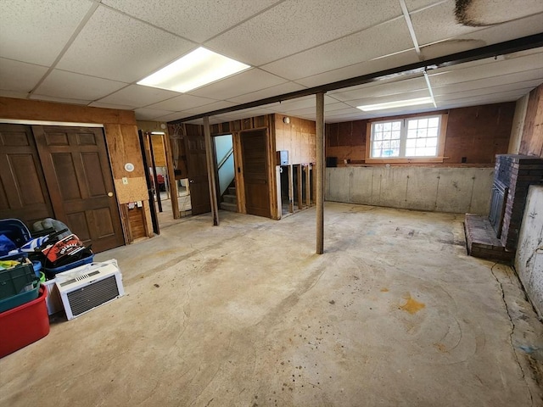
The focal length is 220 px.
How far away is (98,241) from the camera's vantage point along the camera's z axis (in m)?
3.99

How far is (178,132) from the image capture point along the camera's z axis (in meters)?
5.78

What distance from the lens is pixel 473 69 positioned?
268 cm

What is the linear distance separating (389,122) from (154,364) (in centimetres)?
711

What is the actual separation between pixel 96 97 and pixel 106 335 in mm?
3090

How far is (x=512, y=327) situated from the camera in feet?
6.51

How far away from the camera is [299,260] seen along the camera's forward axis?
11.1 ft

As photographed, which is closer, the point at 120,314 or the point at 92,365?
the point at 92,365

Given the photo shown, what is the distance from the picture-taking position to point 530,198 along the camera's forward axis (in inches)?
108

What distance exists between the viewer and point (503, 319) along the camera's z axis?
2092 millimetres

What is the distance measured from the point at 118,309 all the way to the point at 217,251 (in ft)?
5.27

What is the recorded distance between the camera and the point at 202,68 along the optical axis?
7.96 ft

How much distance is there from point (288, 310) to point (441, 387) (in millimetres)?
1281

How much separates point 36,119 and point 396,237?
6.10 m

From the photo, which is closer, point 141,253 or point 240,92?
point 240,92

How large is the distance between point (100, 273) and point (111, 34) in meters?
2.37

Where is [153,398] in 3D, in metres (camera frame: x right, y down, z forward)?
(-0.81, 1.33, 1.52)

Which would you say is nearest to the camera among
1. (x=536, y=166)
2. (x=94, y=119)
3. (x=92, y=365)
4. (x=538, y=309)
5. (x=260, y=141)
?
(x=92, y=365)

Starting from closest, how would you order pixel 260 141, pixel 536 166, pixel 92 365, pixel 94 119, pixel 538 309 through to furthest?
pixel 92 365 < pixel 538 309 < pixel 536 166 < pixel 94 119 < pixel 260 141

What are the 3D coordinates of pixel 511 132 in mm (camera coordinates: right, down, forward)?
(5212, -1540, 4848)

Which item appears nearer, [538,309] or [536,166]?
[538,309]

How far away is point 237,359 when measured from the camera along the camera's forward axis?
1787 millimetres

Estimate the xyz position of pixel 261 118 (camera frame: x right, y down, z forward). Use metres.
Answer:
(-0.23, -2.04, 5.34)
